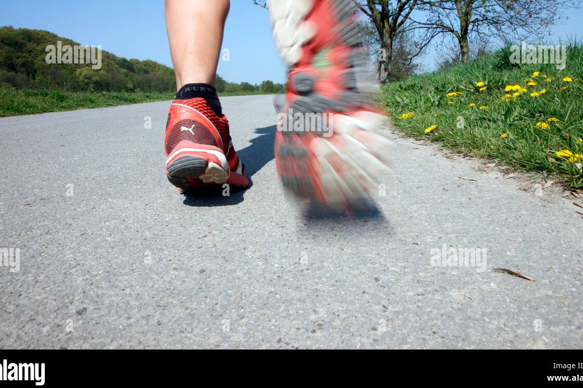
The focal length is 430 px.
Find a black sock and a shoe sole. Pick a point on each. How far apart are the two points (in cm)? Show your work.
Black sock: pixel (202, 93), depth ≈ 56.5 cm
Shoe sole: pixel (201, 174), depth ≈ 52.5 cm
Offset in the image plane ≈ 10.3 cm
Depth offset = 56.5 − 52.5 = 4.0 cm
Total distance = √(offset in the image plane² + depth offset²) = √(10.3² + 4.0²) = 11.0 cm
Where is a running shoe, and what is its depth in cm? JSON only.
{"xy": [322, 89], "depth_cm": 44.1}
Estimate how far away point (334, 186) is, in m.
0.437
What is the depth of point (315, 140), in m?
0.430
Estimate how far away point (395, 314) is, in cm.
35.3
